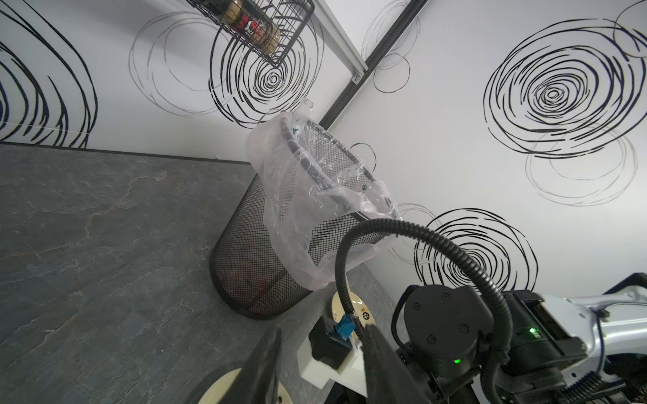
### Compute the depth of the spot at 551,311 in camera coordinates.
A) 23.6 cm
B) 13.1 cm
A

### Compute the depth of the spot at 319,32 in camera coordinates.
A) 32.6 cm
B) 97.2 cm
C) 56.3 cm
C

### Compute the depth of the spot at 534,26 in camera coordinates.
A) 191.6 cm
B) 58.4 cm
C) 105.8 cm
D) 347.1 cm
B

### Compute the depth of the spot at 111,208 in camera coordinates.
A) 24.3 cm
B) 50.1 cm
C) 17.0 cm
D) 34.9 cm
D

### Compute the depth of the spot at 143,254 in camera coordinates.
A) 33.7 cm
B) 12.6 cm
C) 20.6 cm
A

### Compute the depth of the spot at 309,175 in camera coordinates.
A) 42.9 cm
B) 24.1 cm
B

